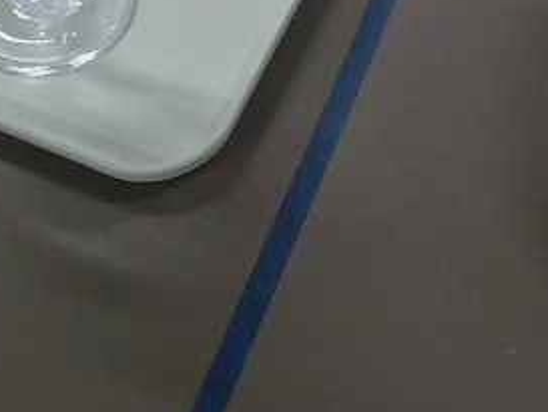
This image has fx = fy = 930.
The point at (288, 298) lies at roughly thirty-two centimetres from the camera.
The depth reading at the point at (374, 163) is thirty-four centimetres.
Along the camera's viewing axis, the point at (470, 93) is thirty-five centimetres out.
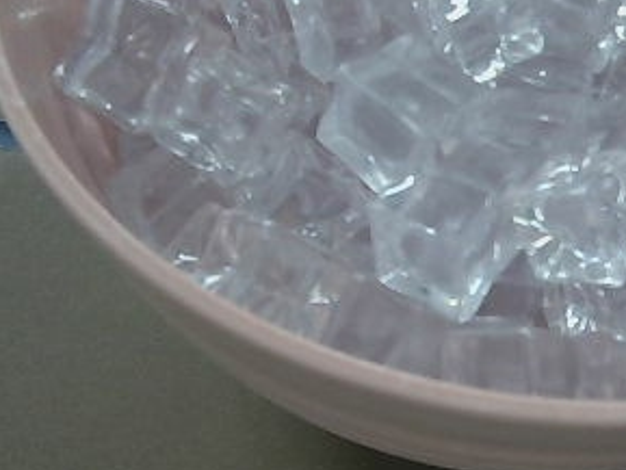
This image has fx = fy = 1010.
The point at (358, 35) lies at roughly twenty-one centimetres from the camera.
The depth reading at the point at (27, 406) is twenty-four centimetres.
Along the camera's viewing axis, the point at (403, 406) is thirteen centimetres out.
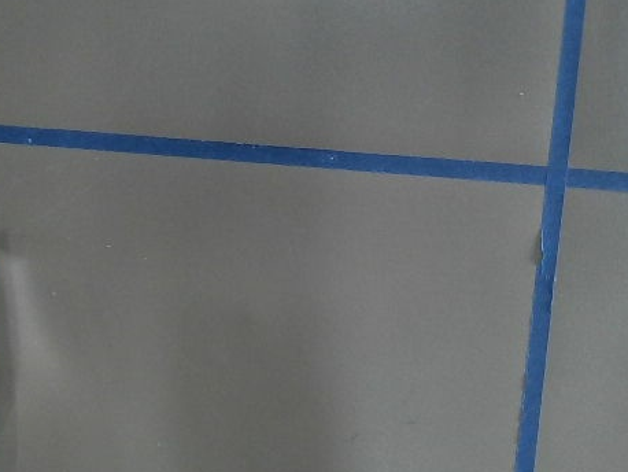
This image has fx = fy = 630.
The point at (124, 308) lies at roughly thirty-six centimetres from the camera.
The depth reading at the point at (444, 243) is thirty-four centimetres.
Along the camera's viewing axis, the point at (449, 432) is thirty-four centimetres out.
